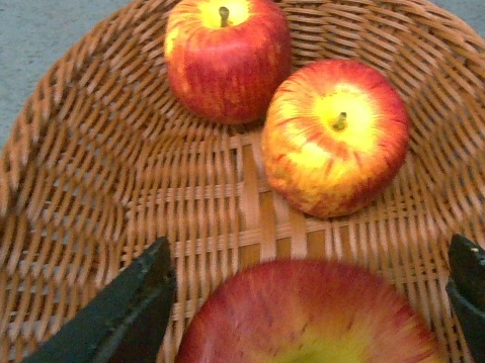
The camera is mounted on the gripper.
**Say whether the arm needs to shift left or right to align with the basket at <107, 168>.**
Should be left.

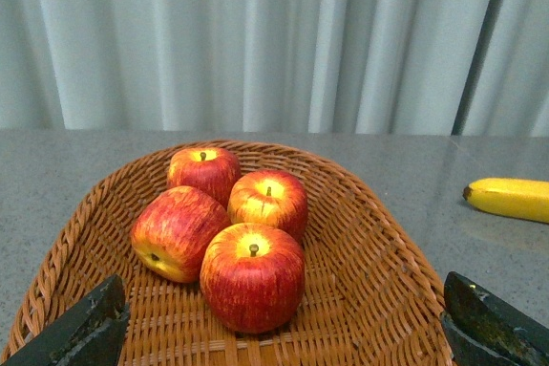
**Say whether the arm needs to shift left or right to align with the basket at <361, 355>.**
Should be right.

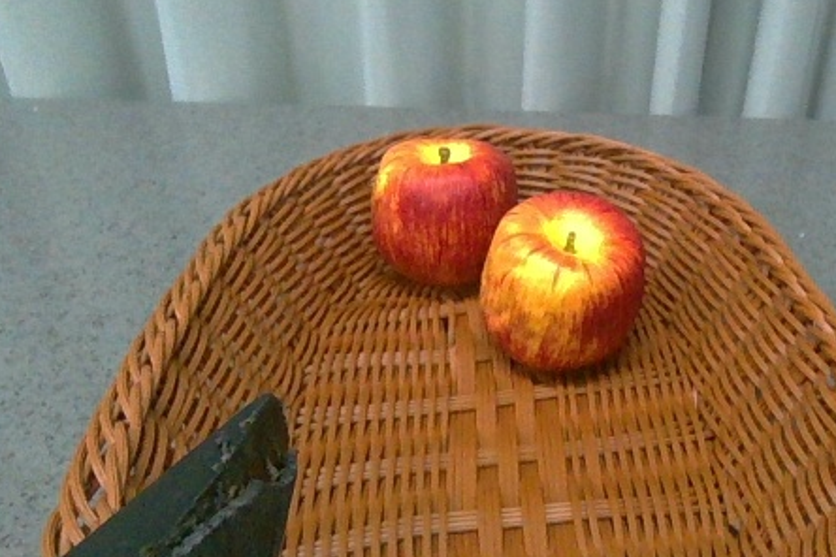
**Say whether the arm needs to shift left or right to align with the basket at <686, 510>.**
Should be right.

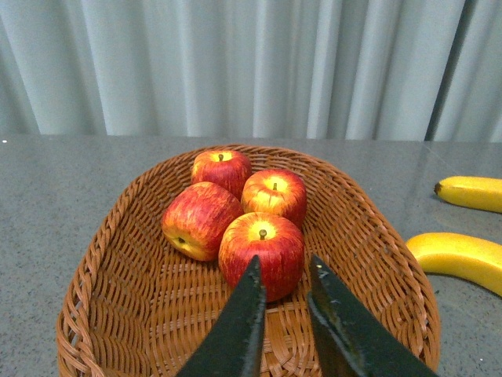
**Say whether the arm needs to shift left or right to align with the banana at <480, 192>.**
Should be right.

